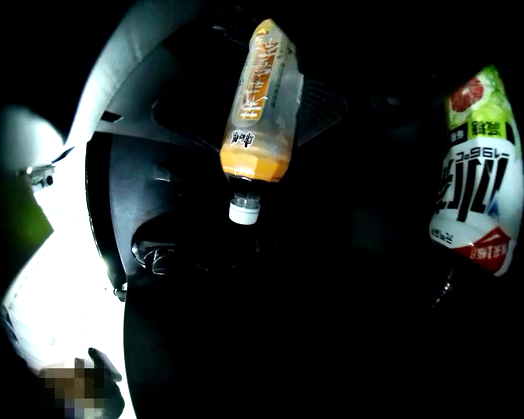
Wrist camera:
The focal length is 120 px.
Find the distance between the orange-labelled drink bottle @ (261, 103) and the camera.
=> 7.0 centimetres
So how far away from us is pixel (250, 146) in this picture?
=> 7.5 centimetres
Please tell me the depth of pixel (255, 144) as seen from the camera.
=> 7.5 centimetres
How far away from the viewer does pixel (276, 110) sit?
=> 7.5 centimetres
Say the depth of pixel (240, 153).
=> 7.7 centimetres
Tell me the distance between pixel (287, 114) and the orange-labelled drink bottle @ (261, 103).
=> 2.3 centimetres
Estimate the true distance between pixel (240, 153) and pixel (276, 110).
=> 4.3 centimetres
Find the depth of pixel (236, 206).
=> 9.5 centimetres
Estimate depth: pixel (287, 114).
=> 8.0 centimetres
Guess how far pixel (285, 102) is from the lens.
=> 7.7 centimetres
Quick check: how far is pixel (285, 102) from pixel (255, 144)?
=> 4.6 centimetres
